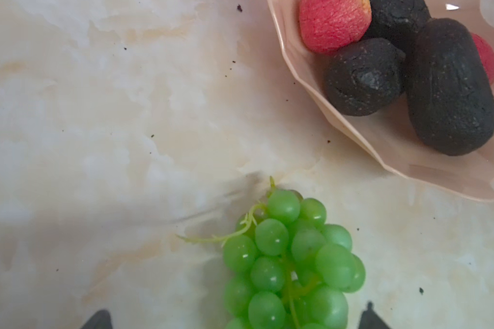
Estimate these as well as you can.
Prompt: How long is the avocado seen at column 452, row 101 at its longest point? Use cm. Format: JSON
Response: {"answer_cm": 8.8}

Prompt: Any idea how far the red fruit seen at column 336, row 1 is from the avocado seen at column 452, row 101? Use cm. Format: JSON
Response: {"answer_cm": 10.0}

